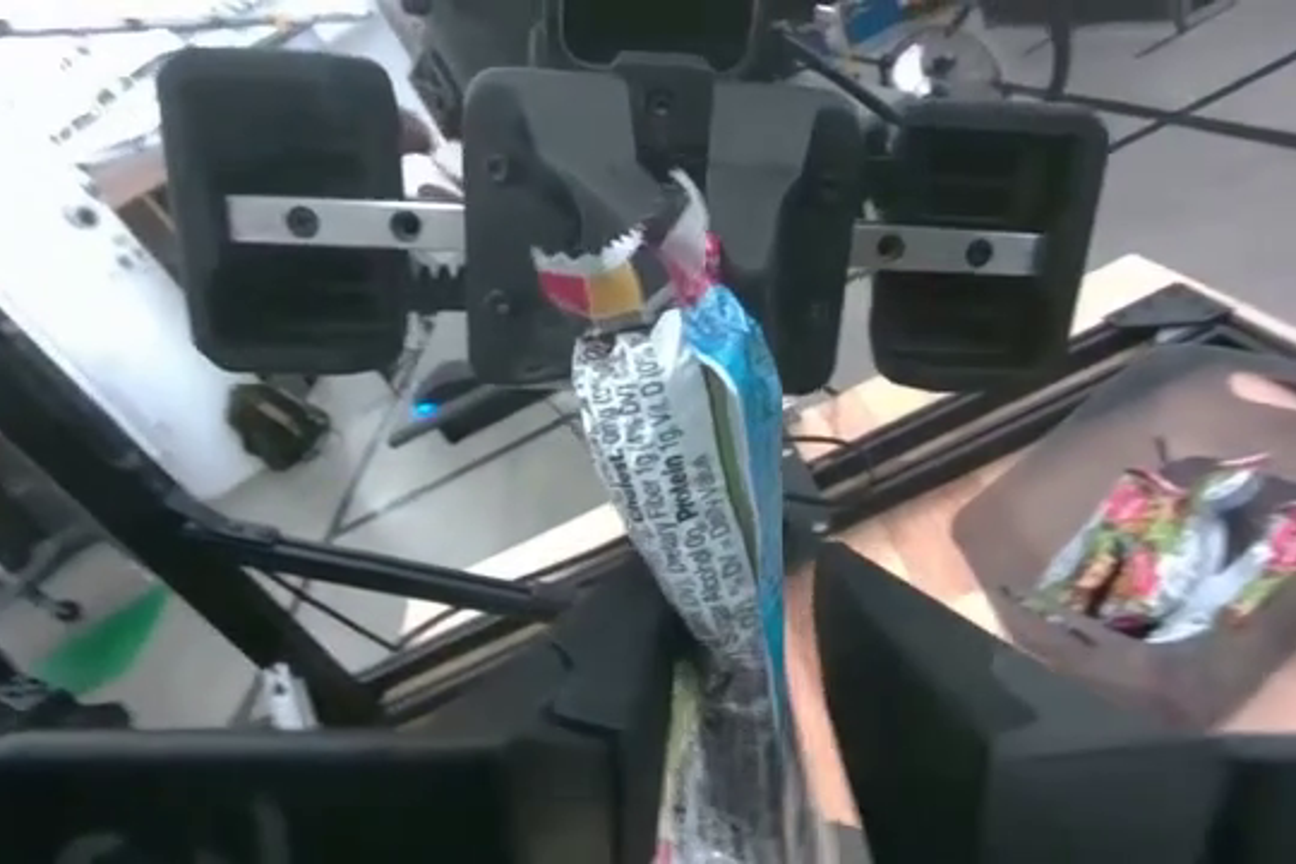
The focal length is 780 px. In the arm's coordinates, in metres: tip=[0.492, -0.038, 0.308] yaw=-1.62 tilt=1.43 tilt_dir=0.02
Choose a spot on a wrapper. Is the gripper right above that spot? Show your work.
Wrapper: at (716, 697)
Going straight down, the gripper lands at: (745, 570)
Error right in the picture ~ -0.006 m
Error up in the picture ~ -0.018 m
Picture right, in the arm's axes = (cos(yaw), sin(yaw)) = (cos(-1.62), sin(-1.62)) = (-0.049, -0.999)
Picture up, in the arm's axes = (-sin(yaw), cos(yaw)) = (0.999, -0.049)
Move = error right * picture right + error up * picture up = -0.006 * (-0.049, -0.999) + (-0.018) * (0.999, -0.049) = (-0.018, 0.007) m
New position = tip + move = (0.492, -0.038) + (-0.018, 0.007) = (0.474, -0.031) m
Length of the move = sqrt((-0.018)**2 + 0.007**2) = 0.019 m
Lined up (within 0.02 m)? 0.019 < 0.02, so yes
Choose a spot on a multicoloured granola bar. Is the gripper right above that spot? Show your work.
Multicoloured granola bar: at (704, 502)
Going straight down, the gripper lands at: (745, 570)
Error right in the picture ~ 0.003 m
Error up in the picture ~ -0.016 m (measured parallel to the ground, though from here the point appears above the landing spot)
Picture right, in the arm's axes = (cos(yaw), sin(yaw)) = (cos(-1.62), sin(-1.62)) = (-0.049, -0.999)
Picture up, in the arm's axes = (-sin(yaw), cos(yaw)) = (0.999, -0.049)
Move = error right * picture right + error up * picture up = 0.003 * (-0.049, -0.999) + (-0.016) * (0.999, -0.049) = (-0.016, -0.002) m
New position = tip + move = (0.492, -0.038) + (-0.016, -0.002) = (0.476, -0.040) m
Length of the move = sqrt((-0.016)**2 + (-0.002)**2) = 0.016 m
Lined up (within 0.02 m)? 0.016 < 0.02, so yes
